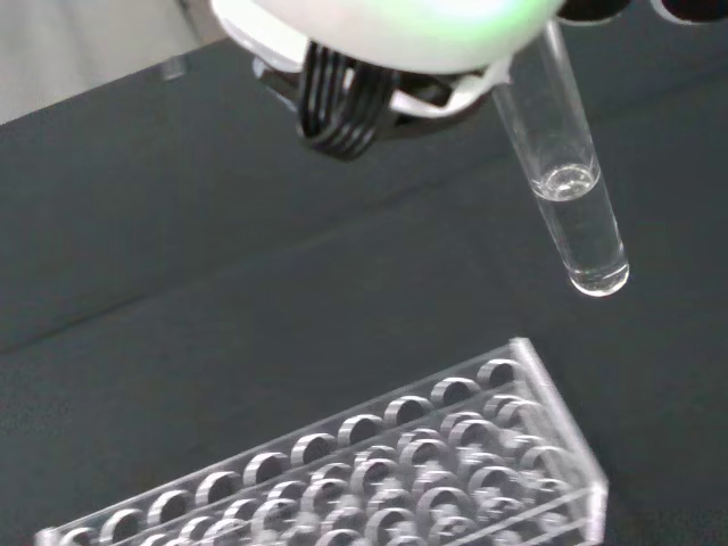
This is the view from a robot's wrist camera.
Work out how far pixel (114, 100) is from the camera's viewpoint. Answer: 72.1 cm
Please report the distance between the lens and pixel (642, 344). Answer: 40.9 cm
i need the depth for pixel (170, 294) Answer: 52.5 cm
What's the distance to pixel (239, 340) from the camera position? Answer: 48.1 cm
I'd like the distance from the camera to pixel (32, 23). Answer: 153.6 cm
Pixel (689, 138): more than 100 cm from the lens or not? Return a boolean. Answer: False
